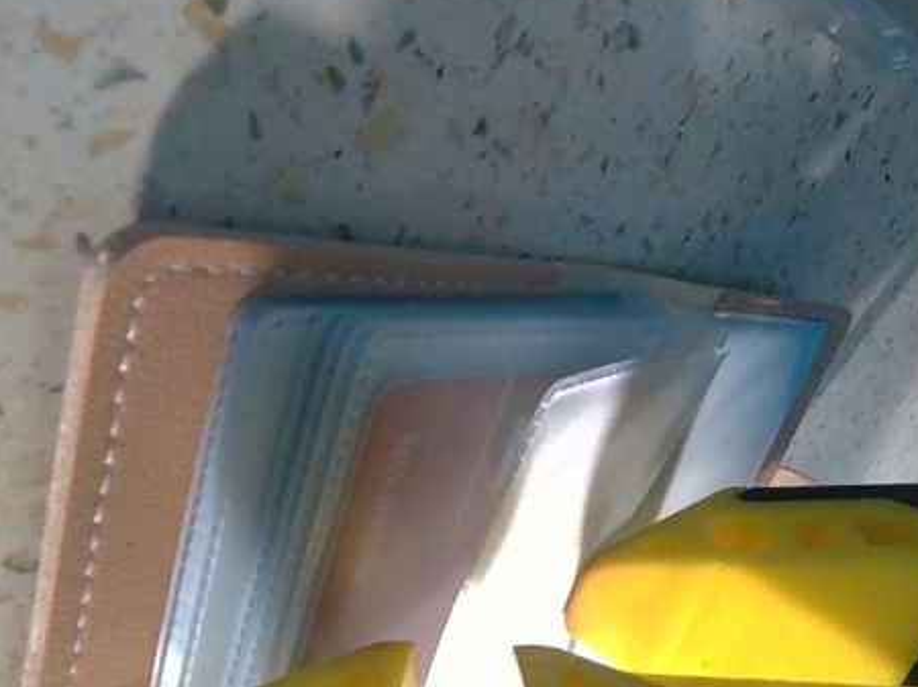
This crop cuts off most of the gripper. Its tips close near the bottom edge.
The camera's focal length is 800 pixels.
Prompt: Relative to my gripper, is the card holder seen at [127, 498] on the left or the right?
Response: Left.

